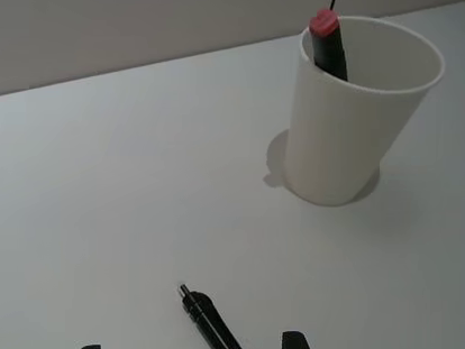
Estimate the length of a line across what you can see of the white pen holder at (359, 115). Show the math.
Real size ≈ 7.7 cm
Edge pixels: (297, 72), (395, 140)
Apparent size = √((395 − 297)² + (140 − 72)²) = 119 px
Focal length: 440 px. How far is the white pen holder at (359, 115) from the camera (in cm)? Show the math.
Distance from the camera = focal length × real size / apparent size = 440 × 7.7 / 119 = 28.5 cm
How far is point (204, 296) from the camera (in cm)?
28.3
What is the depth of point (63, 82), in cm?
45.6
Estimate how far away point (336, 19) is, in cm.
23.1
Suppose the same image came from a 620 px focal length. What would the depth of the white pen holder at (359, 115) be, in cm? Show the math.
Distance from the camera = focal length × real size / apparent size = 620 × 7.7 / 119 = 40.1 cm
